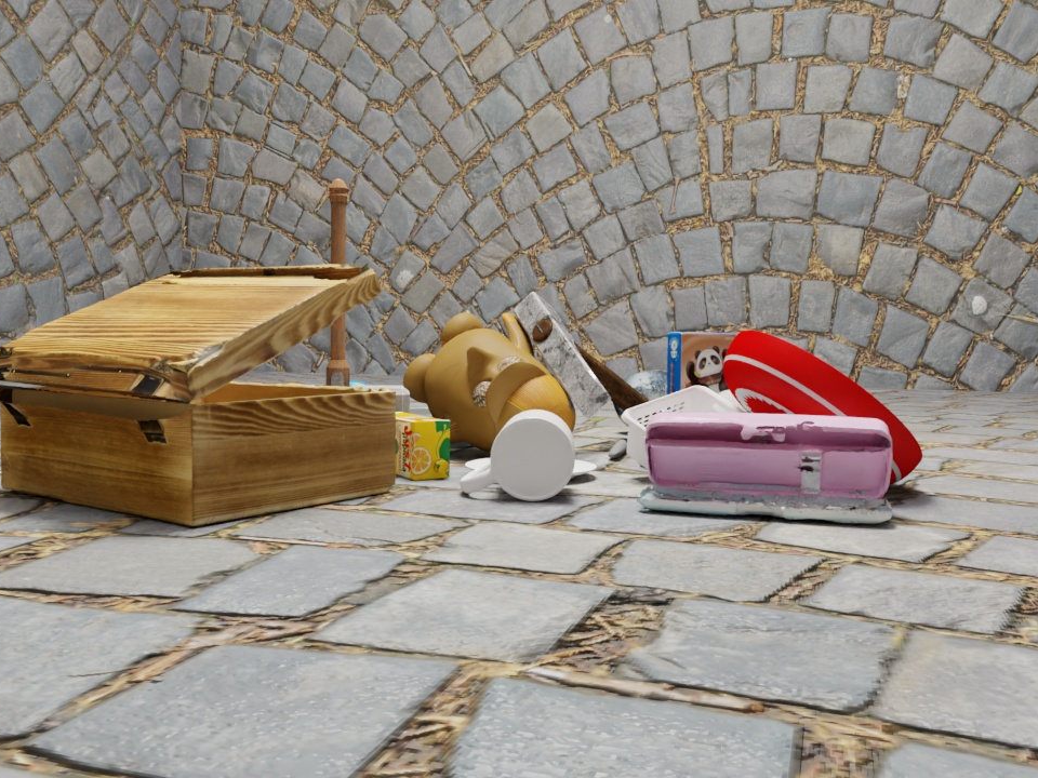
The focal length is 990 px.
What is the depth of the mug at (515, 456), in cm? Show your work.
Opposite edges: (466, 463), (576, 463)
Physical size ≈ 10.0 cm
Size in pixels = 576 - 466 = 110 px
Depth = focal length × physical size / size in pixels = 990 × 10.0 / 110 = 90.0 cm
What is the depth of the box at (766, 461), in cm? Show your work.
Opposite edges: (646, 455), (893, 467)
Physical size ≈ 20.5 cm
Size in pixels = √((893 - 646)² + (467 - 455)²) = 247 px
Depth = focal length × physical size / size in pixels = 990 × 20.5 / 247 = 82.2 cm
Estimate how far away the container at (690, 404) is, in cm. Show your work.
Opposite edges: (627, 454), (732, 393)
Physical size ≈ 12.4 cm
Size in pixels = √((732 - 627)² + (454 - 393)²) = 121 px
Depth = focal length × physical size / size in pixels = 990 × 12.4 / 121 = 101.5 cm
